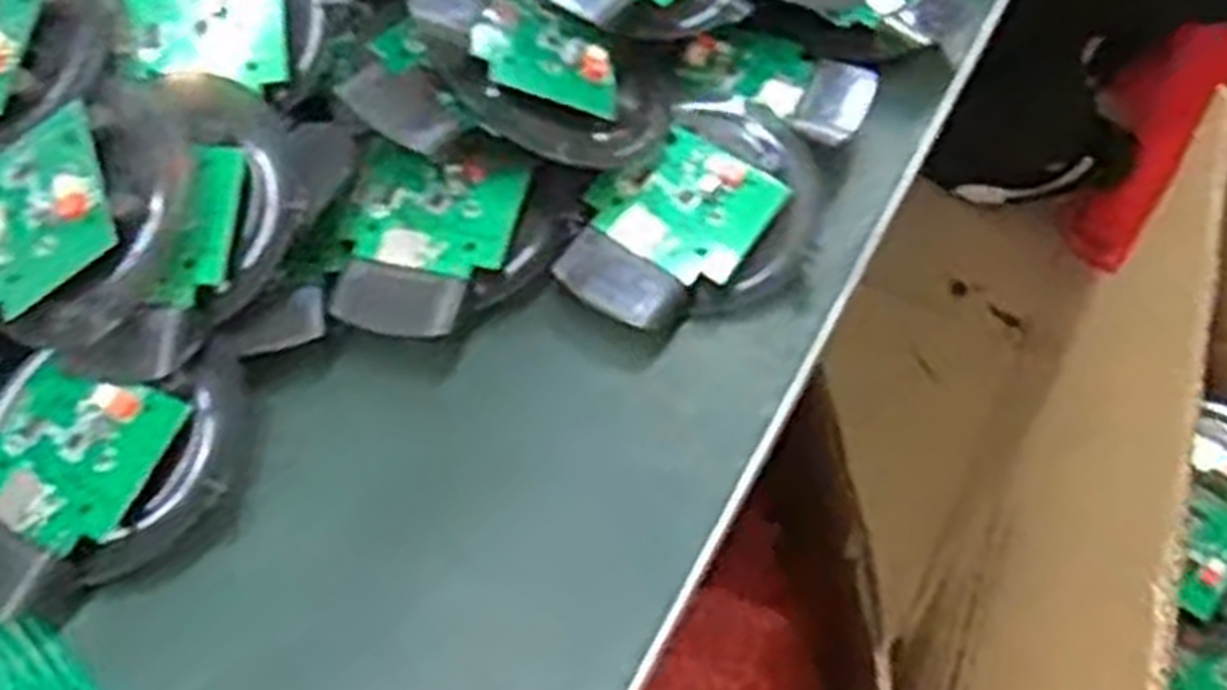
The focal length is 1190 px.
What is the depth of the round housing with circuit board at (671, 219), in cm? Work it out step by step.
Edge pixels: (563, 250), (807, 250)
True size ≈ 8.7 cm
Apparent size = 807 - 563 = 244 px
Distance = focal length · true size / apparent size = 1190 · 8.7 / 244 = 42.4 cm
